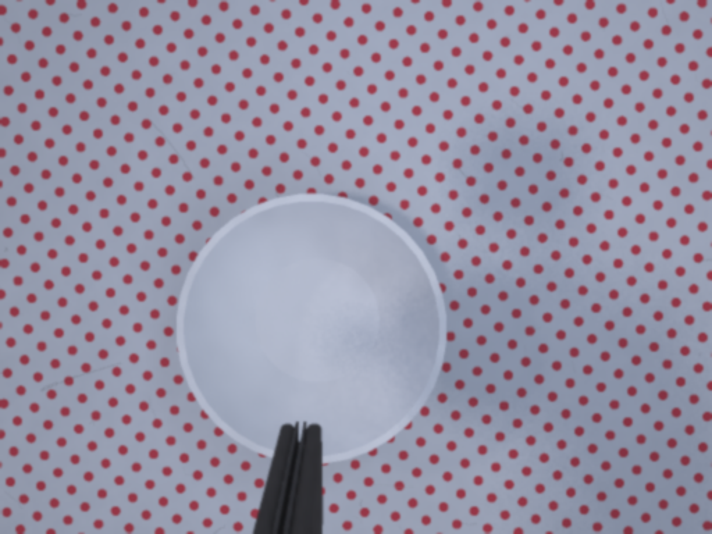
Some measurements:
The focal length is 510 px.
The camera is separated from the bowl located at 312,324 by 24 centimetres.
Relative to the camera, the spot at pixel 529,246 sits at a depth of 24 centimetres.
From the viewpoint of this photo, the spot at pixel 127,416 is 24 centimetres away.
The vector from the bowl located at 312,324 to the spot at pixel 529,246 has a length of 11 centimetres.
